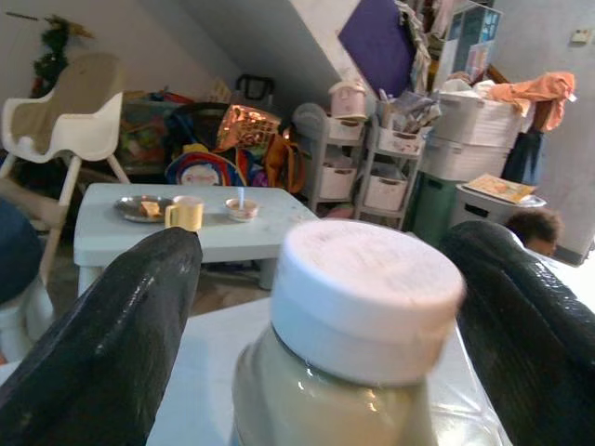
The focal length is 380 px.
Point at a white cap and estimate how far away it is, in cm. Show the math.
Location: (366, 297)
Edges: (277, 274), (450, 331)
Apparent size = sqrt((450 - 277)^2 + (331 - 274)^2) = 182 px
True size ≈ 3.3 cm
Distance = focal length * true size / apparent size = 380 * 3.3 / 182 = 6.9 cm
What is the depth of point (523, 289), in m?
0.069
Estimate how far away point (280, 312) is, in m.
0.074
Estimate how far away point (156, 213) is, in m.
1.031
